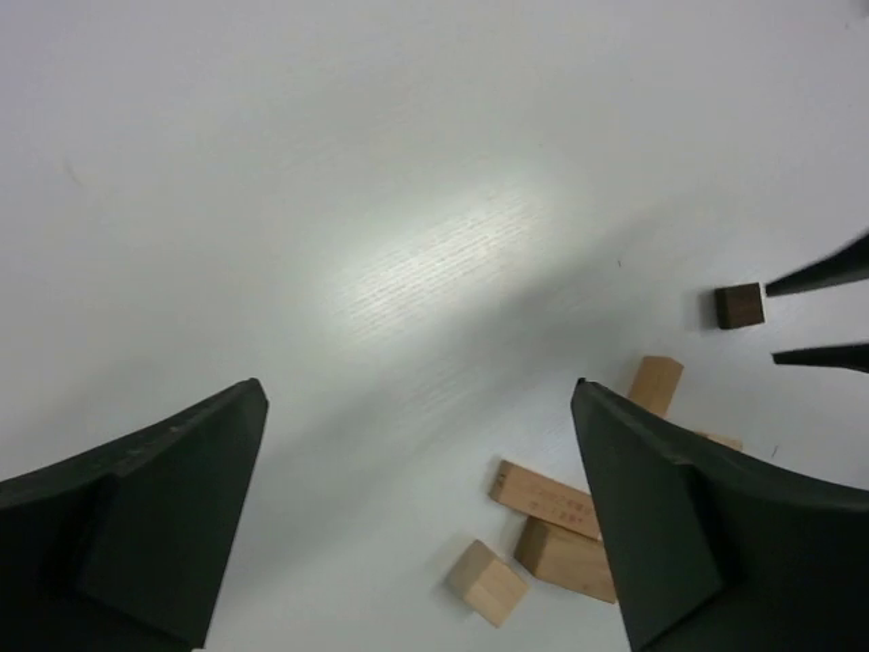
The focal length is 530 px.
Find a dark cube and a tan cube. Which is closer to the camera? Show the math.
Dark cube: pixel (739, 306), depth ≈ 36.7 cm
Tan cube: pixel (488, 582), depth ≈ 29.7 cm
Compare the depths: 29.7 < 36.7
Closer: tan cube
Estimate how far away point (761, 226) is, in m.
0.396
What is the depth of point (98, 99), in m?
0.274
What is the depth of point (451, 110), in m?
0.329
